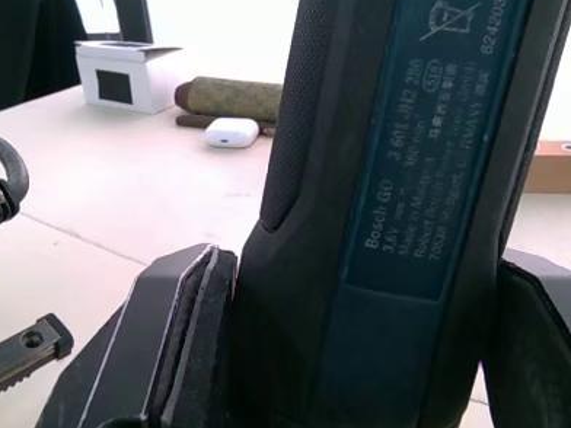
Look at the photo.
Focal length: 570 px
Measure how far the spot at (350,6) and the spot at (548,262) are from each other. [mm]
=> About 45 mm.
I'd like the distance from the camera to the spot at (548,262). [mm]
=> I'd estimate 81 mm.
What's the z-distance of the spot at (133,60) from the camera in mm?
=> Looks like 648 mm.
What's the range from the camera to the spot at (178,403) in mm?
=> That's 58 mm.
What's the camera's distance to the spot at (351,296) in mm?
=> It's about 72 mm away.
